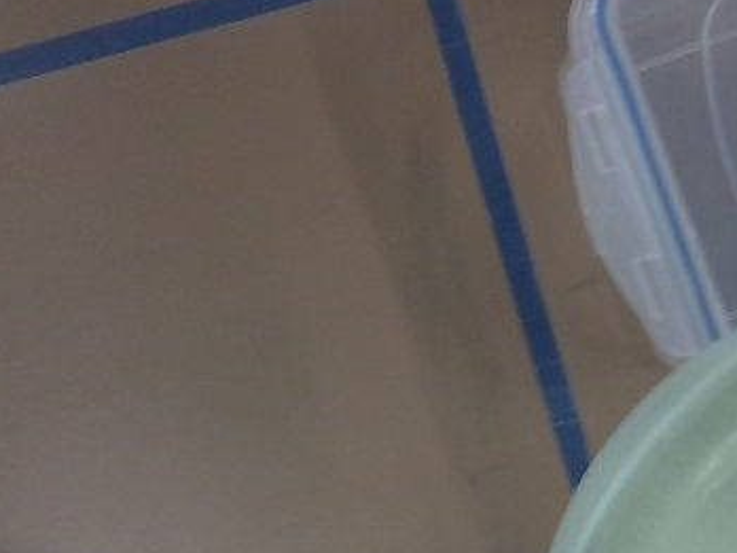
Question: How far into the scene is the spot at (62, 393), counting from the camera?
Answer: 13.1 inches

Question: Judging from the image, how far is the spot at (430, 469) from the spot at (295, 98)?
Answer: 5.2 inches

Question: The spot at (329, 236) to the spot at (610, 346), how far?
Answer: 4.0 inches

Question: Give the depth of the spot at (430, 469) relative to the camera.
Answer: 12.9 inches

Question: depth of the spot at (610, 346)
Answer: 12.9 inches

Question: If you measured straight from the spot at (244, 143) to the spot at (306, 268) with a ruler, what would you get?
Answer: 1.8 inches

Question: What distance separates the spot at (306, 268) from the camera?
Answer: 13.1 inches

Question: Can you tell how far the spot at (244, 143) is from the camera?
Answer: 13.1 inches

